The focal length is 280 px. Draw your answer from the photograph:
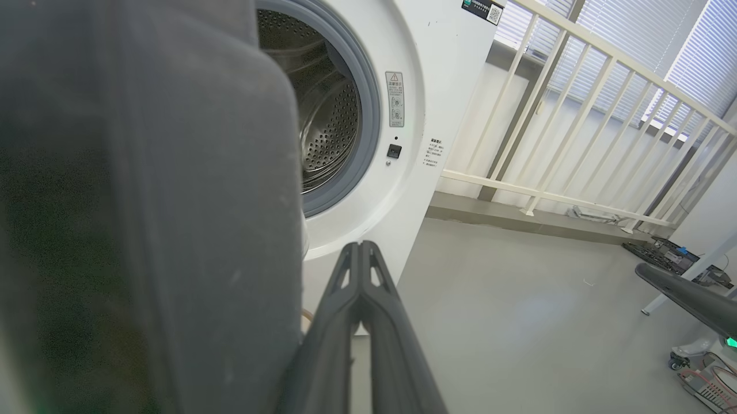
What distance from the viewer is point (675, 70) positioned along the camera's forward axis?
1360mm

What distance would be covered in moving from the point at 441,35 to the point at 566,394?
2.764 feet

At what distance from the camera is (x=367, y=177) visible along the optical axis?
484 mm

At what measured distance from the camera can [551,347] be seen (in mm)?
791

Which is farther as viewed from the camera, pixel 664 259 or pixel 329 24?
pixel 664 259

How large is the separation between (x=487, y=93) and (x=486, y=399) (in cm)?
123.7

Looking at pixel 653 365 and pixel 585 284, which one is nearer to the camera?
pixel 653 365

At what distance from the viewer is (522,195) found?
63.40 inches

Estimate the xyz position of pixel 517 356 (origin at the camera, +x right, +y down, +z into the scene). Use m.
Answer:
(0.401, 0.414, 0.730)

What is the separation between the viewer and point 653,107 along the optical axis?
4.544ft

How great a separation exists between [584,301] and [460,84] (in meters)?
1.093

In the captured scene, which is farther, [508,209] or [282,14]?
[508,209]

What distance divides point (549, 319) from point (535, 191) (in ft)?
2.629

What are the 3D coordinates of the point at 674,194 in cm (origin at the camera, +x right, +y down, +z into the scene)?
(194.1, -2.7, 167.4)

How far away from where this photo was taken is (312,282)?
0.538 meters

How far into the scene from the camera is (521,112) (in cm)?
135.0

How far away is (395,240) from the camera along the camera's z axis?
0.536m

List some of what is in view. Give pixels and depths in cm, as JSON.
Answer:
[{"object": "white railing", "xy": [547, 196], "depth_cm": 152.0}]
